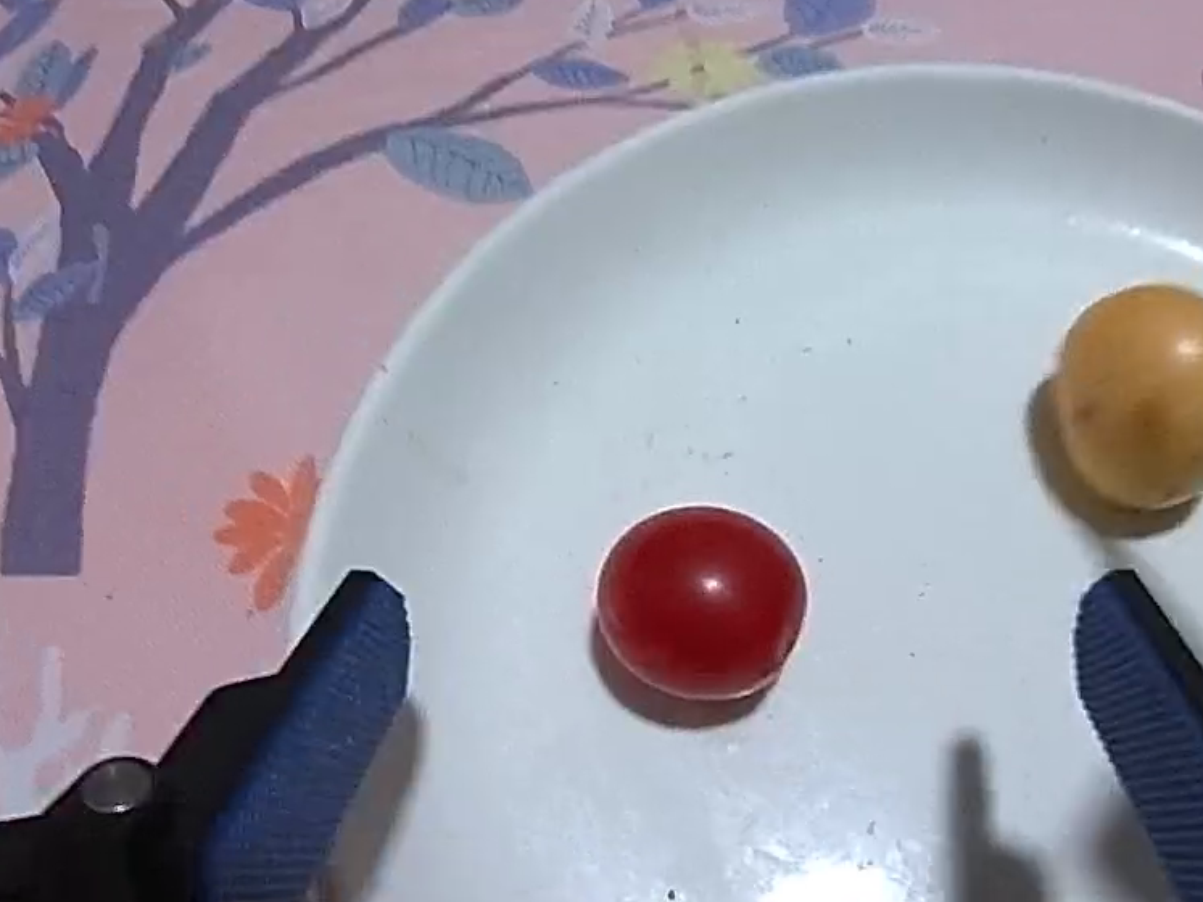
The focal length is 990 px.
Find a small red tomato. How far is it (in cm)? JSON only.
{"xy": [704, 593], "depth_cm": 13.9}
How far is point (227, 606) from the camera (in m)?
0.167
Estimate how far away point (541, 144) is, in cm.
25.6
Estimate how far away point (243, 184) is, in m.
0.241
